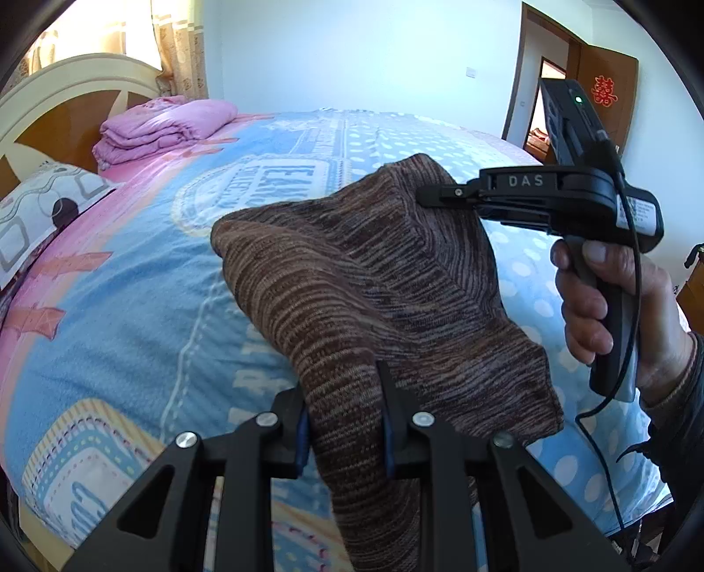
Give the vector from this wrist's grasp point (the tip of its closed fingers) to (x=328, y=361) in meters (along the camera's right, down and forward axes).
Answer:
(-0.006, -0.012, -0.034)

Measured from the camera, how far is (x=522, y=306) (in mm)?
260

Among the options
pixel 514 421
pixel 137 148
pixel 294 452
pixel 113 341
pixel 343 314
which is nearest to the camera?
pixel 294 452

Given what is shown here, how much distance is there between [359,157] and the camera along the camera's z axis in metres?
0.54

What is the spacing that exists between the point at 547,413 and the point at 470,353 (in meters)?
0.08

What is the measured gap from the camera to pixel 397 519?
0.08 m

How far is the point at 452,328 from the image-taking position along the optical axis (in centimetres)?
17.2

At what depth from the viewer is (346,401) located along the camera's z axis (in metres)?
0.09

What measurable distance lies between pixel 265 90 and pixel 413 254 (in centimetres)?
230.9

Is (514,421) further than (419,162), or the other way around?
(419,162)

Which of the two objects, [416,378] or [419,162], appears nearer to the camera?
[416,378]

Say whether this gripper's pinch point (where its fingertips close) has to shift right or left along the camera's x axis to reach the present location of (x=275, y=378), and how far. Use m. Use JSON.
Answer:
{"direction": "left", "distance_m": 0.051}

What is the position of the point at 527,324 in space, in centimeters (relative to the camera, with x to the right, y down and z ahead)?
(19.7, 2.8, 24.1)

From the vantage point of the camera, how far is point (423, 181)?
192mm

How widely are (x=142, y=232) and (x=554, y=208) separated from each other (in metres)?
0.47

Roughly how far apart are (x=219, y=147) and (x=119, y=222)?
1.288ft

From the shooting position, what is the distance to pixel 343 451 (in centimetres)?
8.2

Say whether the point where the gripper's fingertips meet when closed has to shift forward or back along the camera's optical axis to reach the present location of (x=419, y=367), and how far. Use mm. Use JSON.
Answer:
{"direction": "forward", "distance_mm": 23}

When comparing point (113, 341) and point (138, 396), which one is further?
point (113, 341)

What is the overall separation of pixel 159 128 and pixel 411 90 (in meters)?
1.91

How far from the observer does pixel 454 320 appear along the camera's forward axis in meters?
0.17

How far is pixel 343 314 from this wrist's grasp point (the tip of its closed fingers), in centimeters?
3.4

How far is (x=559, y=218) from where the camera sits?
0.13 metres

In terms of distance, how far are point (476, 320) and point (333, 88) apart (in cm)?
224.8

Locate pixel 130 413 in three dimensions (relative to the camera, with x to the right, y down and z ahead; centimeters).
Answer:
(-16.8, 9.0, 14.7)

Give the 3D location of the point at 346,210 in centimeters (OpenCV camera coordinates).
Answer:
(0.2, -6.8, 19.7)

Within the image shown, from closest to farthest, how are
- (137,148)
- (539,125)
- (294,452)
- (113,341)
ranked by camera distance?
(294,452) < (113,341) < (137,148) < (539,125)
